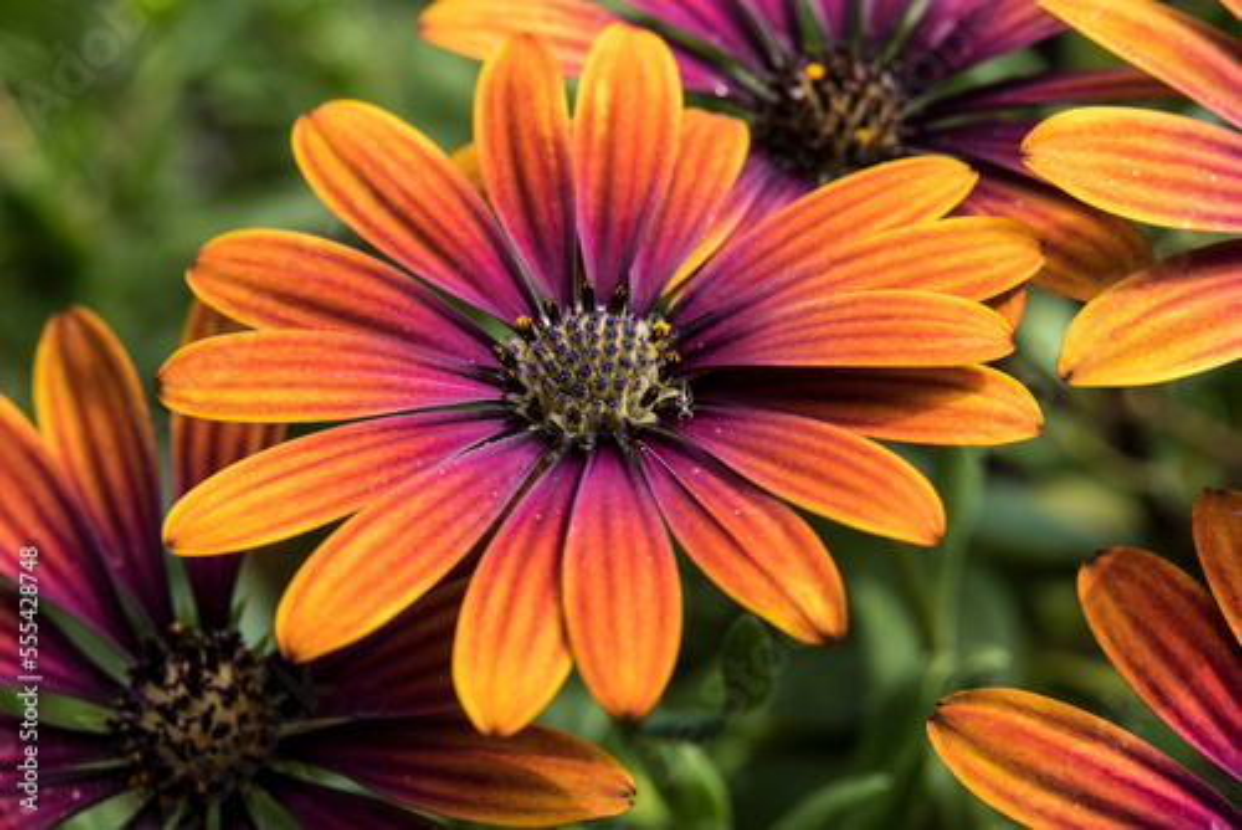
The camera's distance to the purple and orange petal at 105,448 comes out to 6.4 in.
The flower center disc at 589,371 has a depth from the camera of 6.6 in.
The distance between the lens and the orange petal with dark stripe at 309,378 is 5.9 in.
